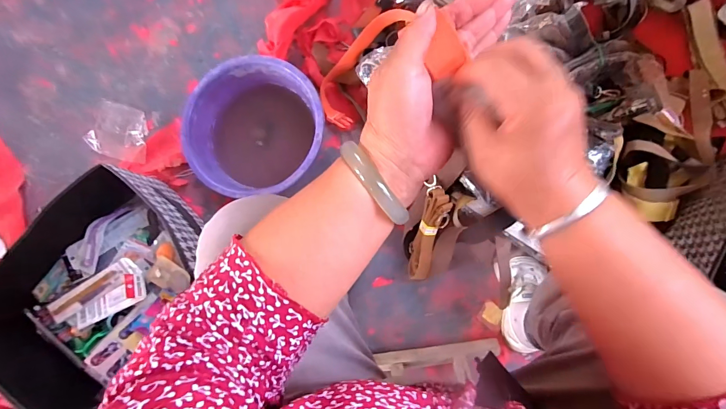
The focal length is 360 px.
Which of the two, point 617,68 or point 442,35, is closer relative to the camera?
point 442,35

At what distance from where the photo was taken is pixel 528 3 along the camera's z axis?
57.0 centimetres

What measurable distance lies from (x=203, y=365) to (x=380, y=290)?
56.3 centimetres

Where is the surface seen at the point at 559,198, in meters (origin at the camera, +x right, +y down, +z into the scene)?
(0.126, -0.004, 0.233)

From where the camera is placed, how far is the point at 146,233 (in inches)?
31.01

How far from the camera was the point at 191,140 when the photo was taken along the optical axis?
75.6cm

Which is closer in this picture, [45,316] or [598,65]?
[598,65]

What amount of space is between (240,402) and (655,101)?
656 millimetres

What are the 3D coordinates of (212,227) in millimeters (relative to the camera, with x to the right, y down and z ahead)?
(-147, 23, 354)

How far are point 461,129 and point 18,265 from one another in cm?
89.8

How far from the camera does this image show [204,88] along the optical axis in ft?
2.494

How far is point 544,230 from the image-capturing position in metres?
0.246

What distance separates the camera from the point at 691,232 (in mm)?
628

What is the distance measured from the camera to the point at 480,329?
29.25 inches

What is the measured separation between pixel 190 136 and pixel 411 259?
1.718 feet

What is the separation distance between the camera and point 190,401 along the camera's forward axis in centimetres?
20.6

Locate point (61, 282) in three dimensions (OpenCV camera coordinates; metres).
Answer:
(-0.646, 0.167, 0.780)

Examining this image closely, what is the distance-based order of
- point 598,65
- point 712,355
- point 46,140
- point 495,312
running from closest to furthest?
point 712,355, point 598,65, point 495,312, point 46,140

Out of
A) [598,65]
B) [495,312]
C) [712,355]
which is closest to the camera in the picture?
[712,355]

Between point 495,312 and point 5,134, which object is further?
point 5,134

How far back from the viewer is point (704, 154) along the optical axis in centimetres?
64.4

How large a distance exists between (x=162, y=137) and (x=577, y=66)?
870 millimetres

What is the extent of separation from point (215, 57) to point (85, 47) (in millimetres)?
326
